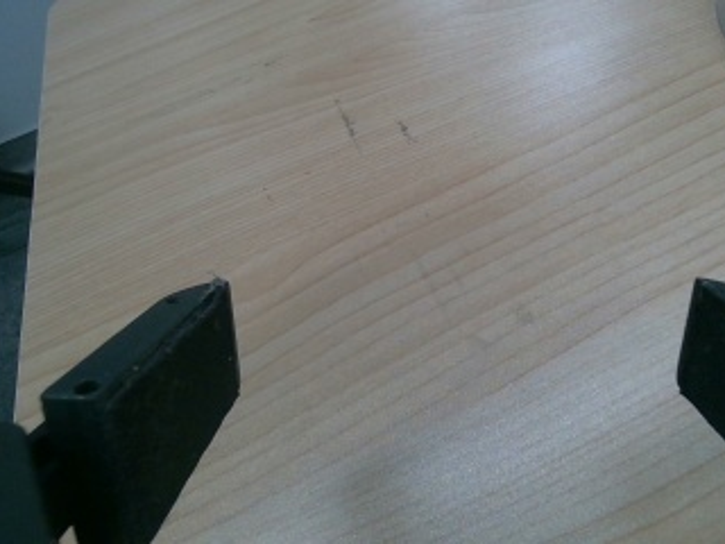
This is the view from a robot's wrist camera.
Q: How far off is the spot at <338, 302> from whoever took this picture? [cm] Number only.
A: 17.1
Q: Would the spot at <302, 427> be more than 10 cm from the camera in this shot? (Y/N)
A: Y.
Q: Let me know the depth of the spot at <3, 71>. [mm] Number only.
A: 1253
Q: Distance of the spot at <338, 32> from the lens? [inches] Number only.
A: 10.5
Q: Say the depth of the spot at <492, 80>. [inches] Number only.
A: 8.5
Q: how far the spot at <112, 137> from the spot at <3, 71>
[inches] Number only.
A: 51.1
